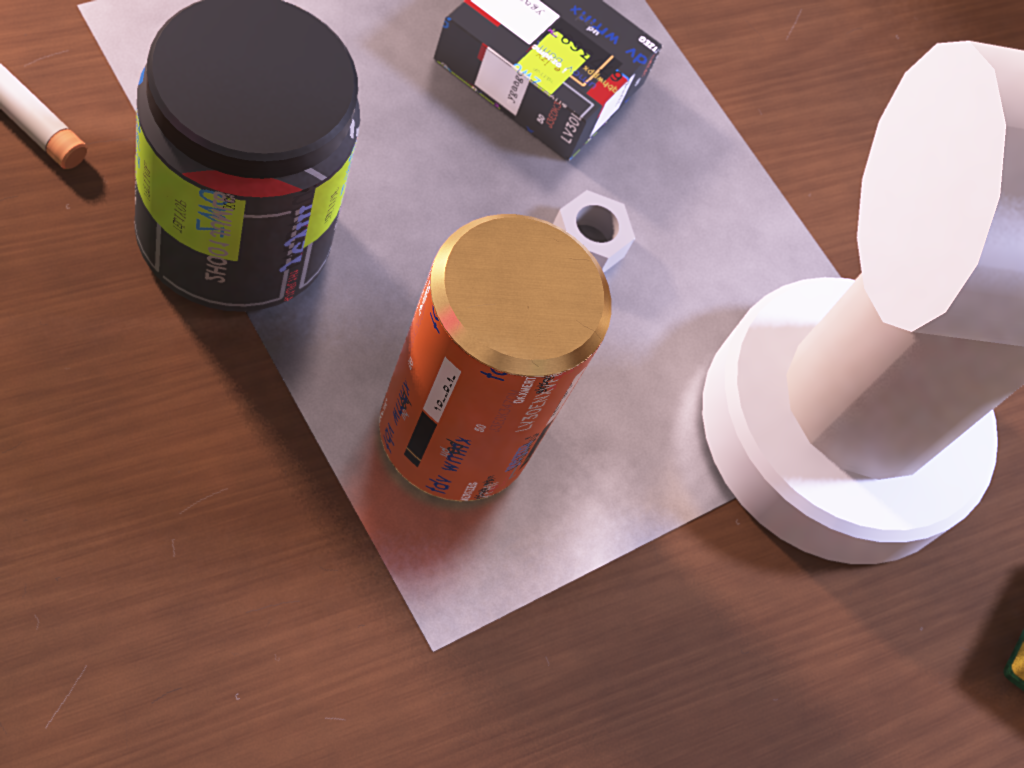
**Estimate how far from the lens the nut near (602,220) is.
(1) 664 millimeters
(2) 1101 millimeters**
(1) 664 millimeters

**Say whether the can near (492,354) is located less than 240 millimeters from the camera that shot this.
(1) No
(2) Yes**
(1) No

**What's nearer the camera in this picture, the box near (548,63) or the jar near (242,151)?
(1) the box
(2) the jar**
(2) the jar

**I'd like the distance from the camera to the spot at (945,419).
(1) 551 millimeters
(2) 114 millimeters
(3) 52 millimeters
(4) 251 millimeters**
(1) 551 millimeters

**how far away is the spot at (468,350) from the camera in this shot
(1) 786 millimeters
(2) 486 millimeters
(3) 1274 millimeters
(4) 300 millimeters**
(2) 486 millimeters

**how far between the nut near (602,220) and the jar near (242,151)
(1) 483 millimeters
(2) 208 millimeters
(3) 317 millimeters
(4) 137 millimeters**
(2) 208 millimeters

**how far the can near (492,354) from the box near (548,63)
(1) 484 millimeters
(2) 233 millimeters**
(2) 233 millimeters

